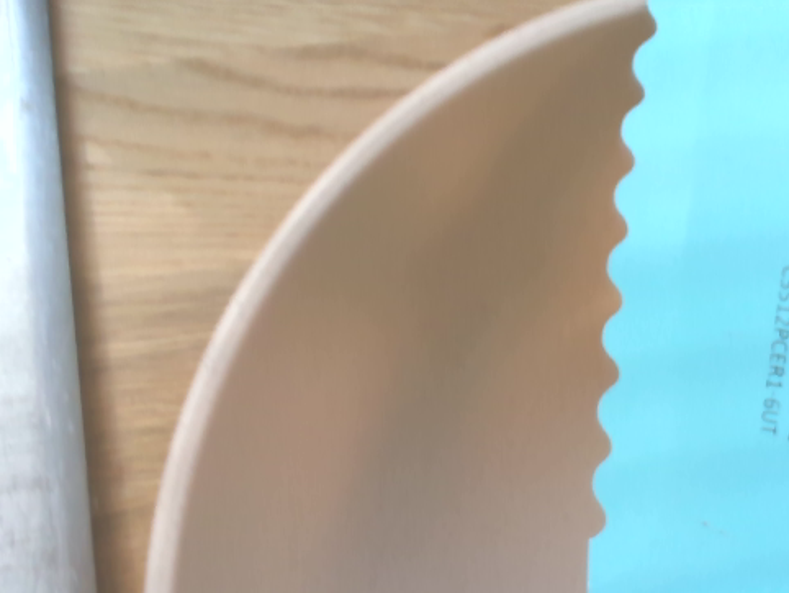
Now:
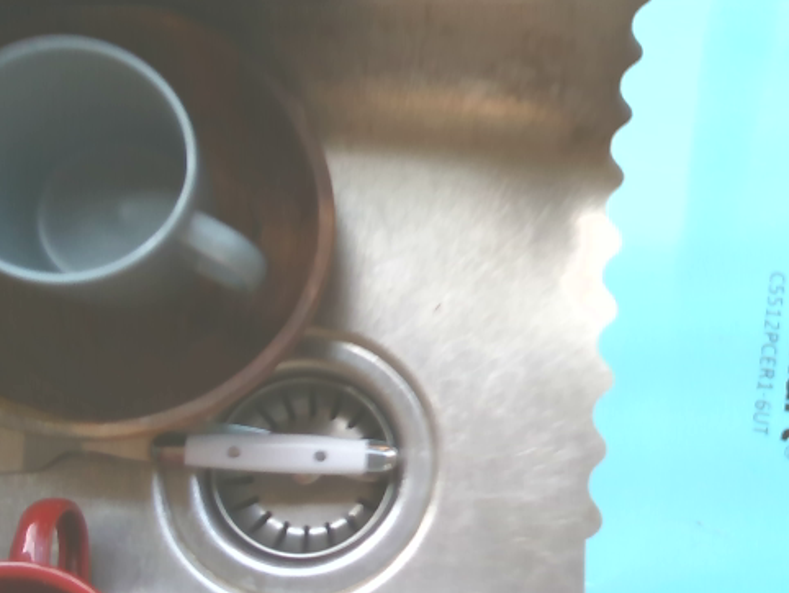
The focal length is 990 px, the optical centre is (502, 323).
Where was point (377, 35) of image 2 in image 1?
out of view
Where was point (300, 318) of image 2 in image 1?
out of view
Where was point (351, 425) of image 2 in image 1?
out of view
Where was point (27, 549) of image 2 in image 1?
out of view
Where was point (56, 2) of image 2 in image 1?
out of view
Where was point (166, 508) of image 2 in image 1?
out of view
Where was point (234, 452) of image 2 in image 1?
out of view
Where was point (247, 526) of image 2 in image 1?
out of view
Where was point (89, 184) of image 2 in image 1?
out of view
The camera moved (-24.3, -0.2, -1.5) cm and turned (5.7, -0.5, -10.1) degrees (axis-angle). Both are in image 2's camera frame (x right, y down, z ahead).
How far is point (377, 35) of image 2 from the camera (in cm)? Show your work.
Same point in image 1: out of view, so can't triangulate
Depth ~ 45.4 cm
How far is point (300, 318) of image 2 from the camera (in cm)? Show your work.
Same point in image 1: out of view, so can't triangulate
Depth ~ 38.3 cm
